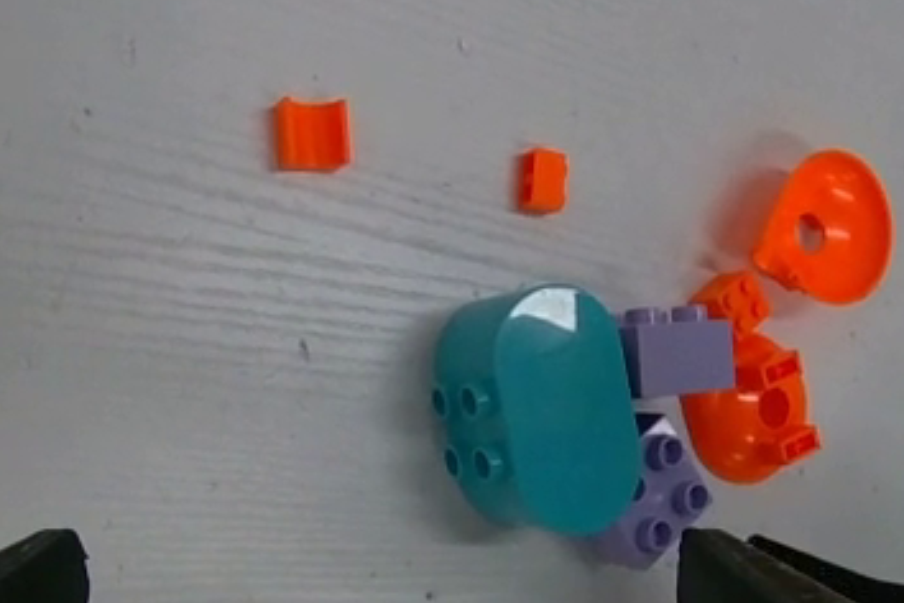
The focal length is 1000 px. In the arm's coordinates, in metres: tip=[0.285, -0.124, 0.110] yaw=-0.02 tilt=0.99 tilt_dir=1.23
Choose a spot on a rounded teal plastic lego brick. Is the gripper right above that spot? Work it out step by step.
Rounded teal plastic lego brick: at (534, 402)
Going straight down, the gripper lands at: (211, 522)
Gap right in the image ≈ 0.071 m
Gap up in the image ≈ 0.028 m
Image right, in the arm's axes = (cos(yaw), sin(yaw)) = (cos(-0.02), sin(-0.02)) = (1.000, -0.020)
Image up, in the arm's axes = (-sin(yaw), cos(yaw)) = (0.020, 1.000)
Move = gap right × image right + gap up × image up = 0.071 × (1.000, -0.020) + 0.028 × (0.020, 1.000) = (0.072, 0.027) m
Goal = tip + move = (0.285, -0.124) + (0.072, 0.027) = (0.357, -0.097) m
Distance to move = √(0.072² + 0.027²) = 0.077 m
Lined up (within 0.02 m)? 0.077 ≥ 0.02, so no
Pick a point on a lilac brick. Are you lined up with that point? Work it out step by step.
Lilac brick: at (680, 351)
Going straight down, the gripper lands at: (211, 522)
Gap right in the image ≈ 0.117 m
Gap up in the image ≈ 0.042 m
Image right, in the arm's axes = (cos(yaw), sin(yaw)) = (cos(-0.02), sin(-0.02)) = (1.000, -0.020)
Image up, in the arm's axes = (-sin(yaw), cos(yaw)) = (0.020, 1.000)
Move = gap right × image right + gap up × image up = 0.117 × (1.000, -0.020) + 0.042 × (0.020, 1.000) = (0.118, 0.040) m
Goal = tip + move = (0.285, -0.124) + (0.118, 0.040) = (0.403, -0.084) m
Distance to move = √(0.118² + 0.040²) = 0.125 m
Lined up (within 0.02 m)? 0.125 ≥ 0.02, so no
